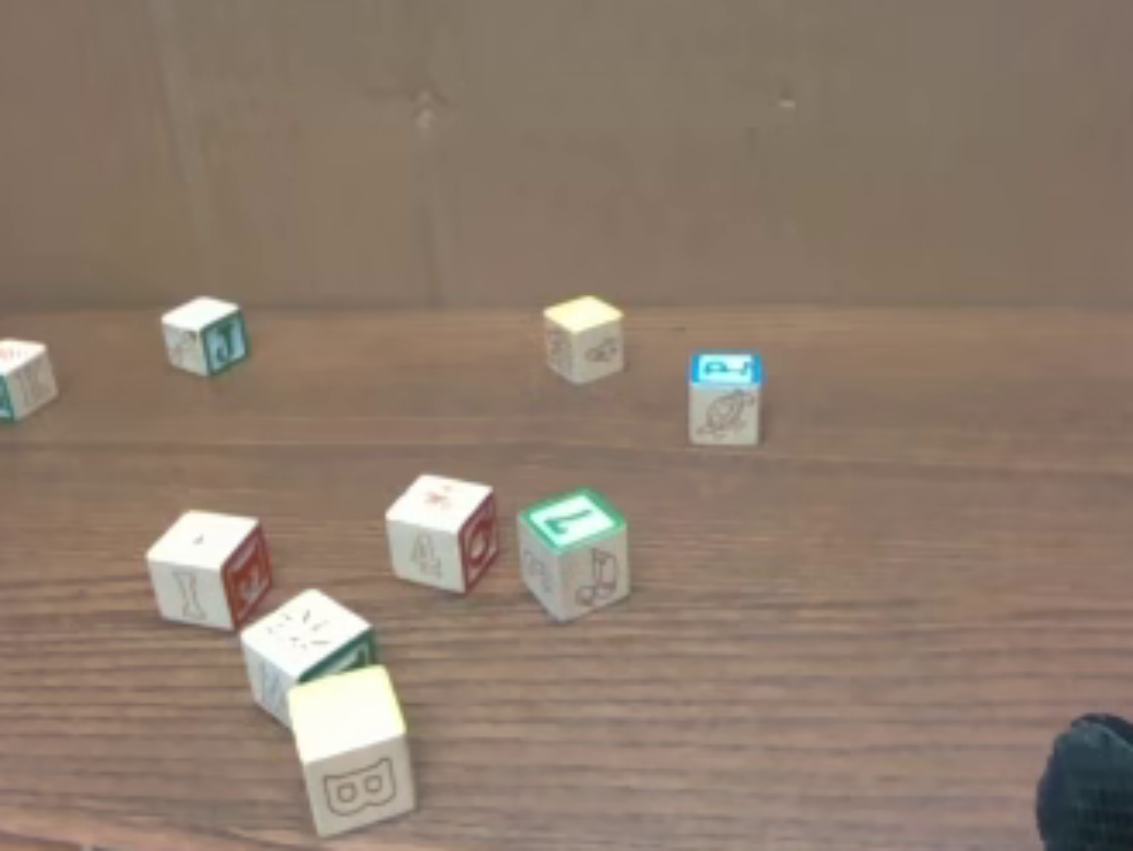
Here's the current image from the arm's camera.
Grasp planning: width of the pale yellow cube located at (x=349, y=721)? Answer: 1.1 inches
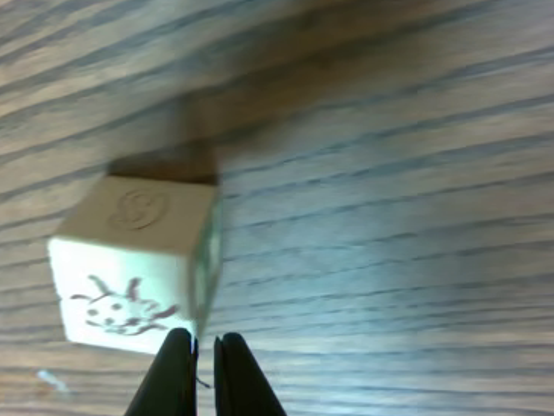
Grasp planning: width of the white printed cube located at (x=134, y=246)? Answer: 1.5 inches
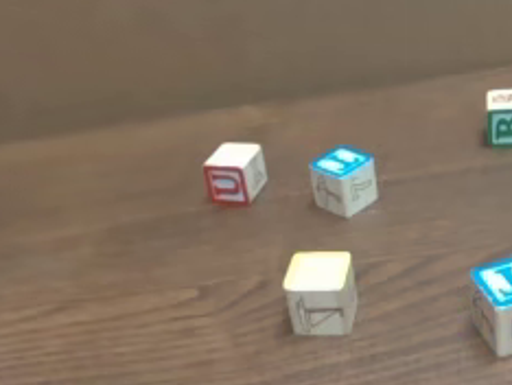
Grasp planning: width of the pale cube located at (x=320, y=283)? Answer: 1.3 inches
